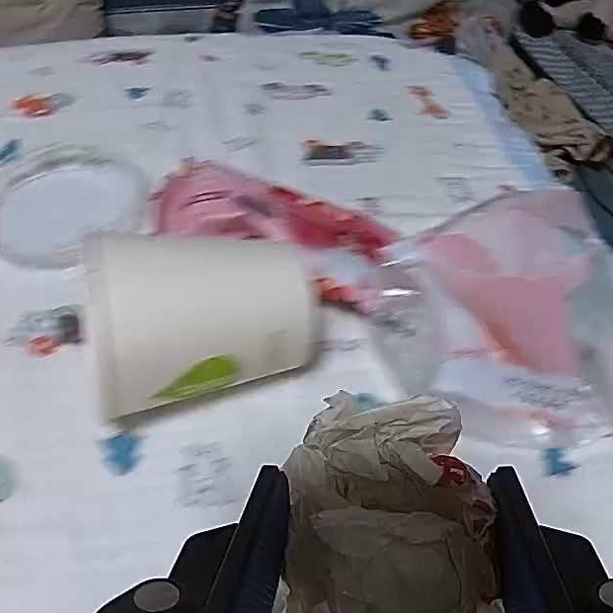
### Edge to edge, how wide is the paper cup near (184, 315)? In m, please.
0.057 metres

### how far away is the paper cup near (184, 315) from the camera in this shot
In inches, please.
7.8 inches

